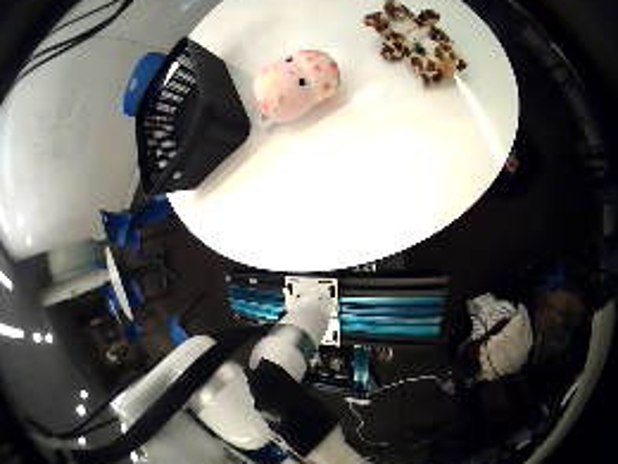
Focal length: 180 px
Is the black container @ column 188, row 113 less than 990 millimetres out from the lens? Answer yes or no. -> yes
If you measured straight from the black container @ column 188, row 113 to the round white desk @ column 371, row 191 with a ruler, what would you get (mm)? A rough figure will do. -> Looks like 559 millimetres.
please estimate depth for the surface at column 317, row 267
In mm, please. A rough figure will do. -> The surface at column 317, row 267 sits about 329 millimetres away.
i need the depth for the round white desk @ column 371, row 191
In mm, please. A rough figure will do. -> The camera is 275 millimetres from the round white desk @ column 371, row 191.
